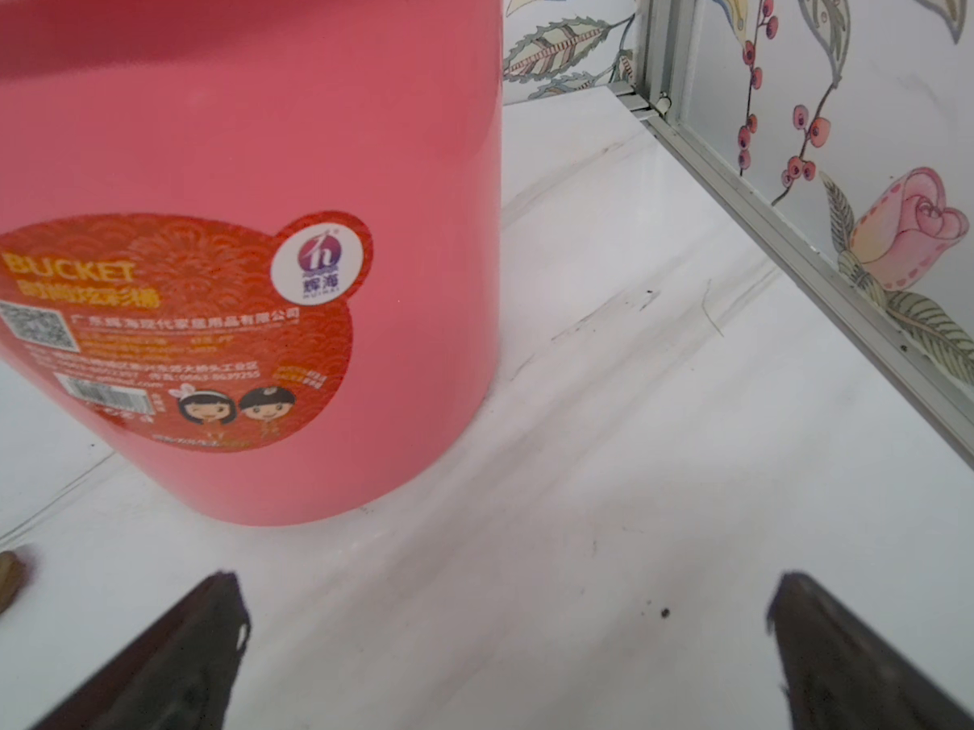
(1) pointing at the coral-pink bucket located at <164, 88>: required horizontal and vertical move
a. 6 centimeters left; 8 centimeters down
b. 6 centimeters left; 8 centimeters up
c. 6 centimeters right; 8 centimeters up
d. 6 centimeters right; 8 centimeters down
Solution: b. 6 centimeters left; 8 centimeters up
(2) What is the forward (approach-axis) distance from the jaw tips to the coral-pink bucket located at <164, 88>?
a. 13 centimeters
b. 7 centimeters
c. 3 centimeters
Solution: c. 3 centimeters
